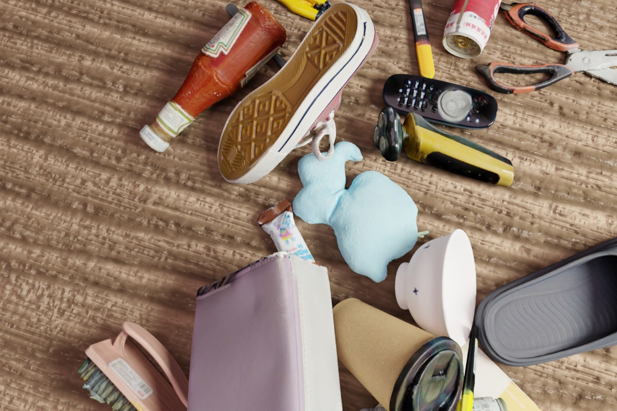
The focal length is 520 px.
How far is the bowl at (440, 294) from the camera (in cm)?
54.7
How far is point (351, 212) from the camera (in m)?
0.560
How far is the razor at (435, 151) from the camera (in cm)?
59.6
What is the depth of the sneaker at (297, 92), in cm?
58.0
